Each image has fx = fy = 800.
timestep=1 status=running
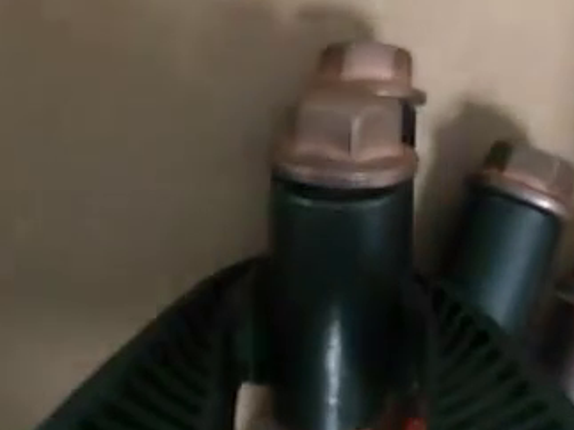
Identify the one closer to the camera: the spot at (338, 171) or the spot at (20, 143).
Pretty sure it's the spot at (338, 171).
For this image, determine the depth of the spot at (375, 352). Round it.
11 cm, roughly.
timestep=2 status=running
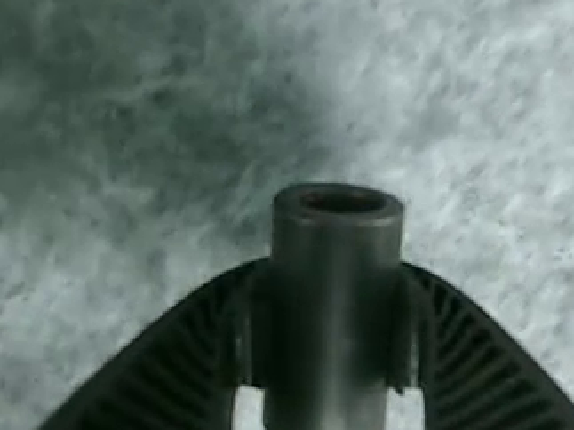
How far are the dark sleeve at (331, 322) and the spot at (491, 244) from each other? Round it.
approx 6 cm
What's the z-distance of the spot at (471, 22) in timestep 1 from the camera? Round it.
Its depth is about 14 cm.
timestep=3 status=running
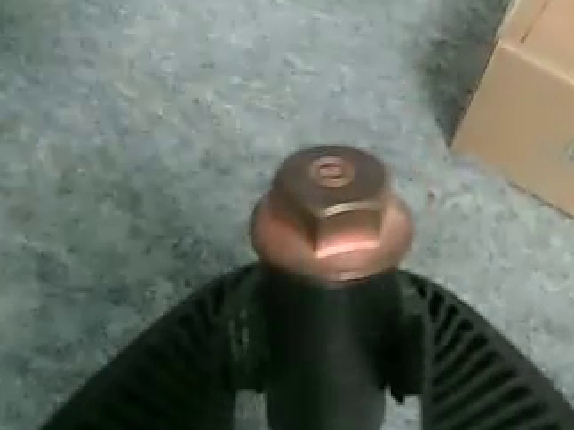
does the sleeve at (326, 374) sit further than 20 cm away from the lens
No
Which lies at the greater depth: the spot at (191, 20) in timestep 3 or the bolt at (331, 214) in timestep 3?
The spot at (191, 20) in timestep 3.
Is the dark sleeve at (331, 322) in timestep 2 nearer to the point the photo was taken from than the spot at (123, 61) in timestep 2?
Yes
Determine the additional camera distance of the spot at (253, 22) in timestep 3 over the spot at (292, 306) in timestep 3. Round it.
18 cm farther.
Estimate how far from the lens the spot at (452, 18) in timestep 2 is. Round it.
About 14 cm.
